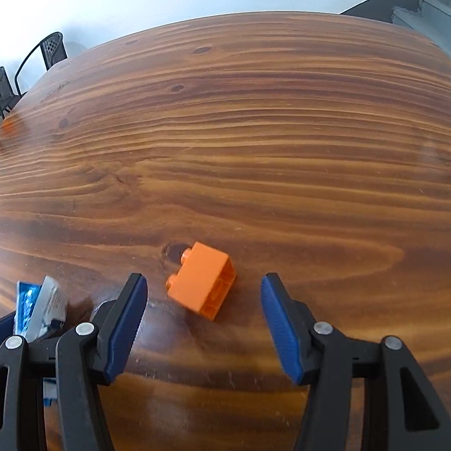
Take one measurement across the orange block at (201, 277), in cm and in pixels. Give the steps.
Physical span ≈ 3.1 cm
Edge pixels: (186, 307), (216, 250)
Span in the image = √((216 - 186)² + (307 - 250)²) = 64 px
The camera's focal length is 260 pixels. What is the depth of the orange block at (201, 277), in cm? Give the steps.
Distance from the camera = focal length · physical span / span in the image = 260 · 3.1 / 64 = 12.6 cm
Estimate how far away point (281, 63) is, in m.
0.26
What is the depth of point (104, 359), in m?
0.06
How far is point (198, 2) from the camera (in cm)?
120.4
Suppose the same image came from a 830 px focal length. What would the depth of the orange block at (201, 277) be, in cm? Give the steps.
Distance from the camera = focal length · physical span / span in the image = 830 · 3.1 / 64 = 40.2 cm
